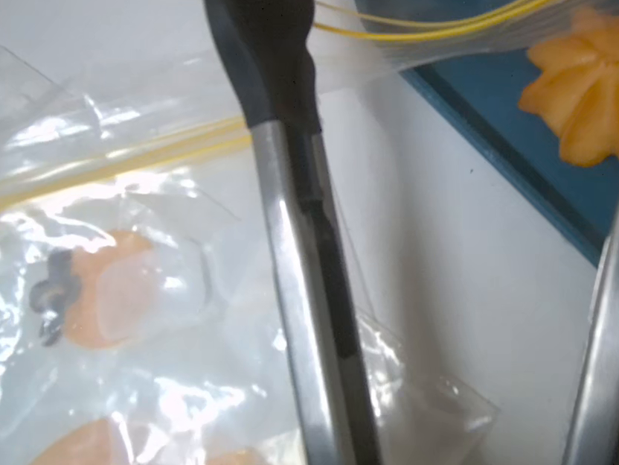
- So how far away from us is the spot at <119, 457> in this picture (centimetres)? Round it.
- I'd estimate 14 cm.
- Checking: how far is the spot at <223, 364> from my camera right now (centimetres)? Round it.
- That's 13 cm.
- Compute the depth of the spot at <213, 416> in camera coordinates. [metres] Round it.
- Approximately 0.13 m.
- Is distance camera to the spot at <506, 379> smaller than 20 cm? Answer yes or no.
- yes
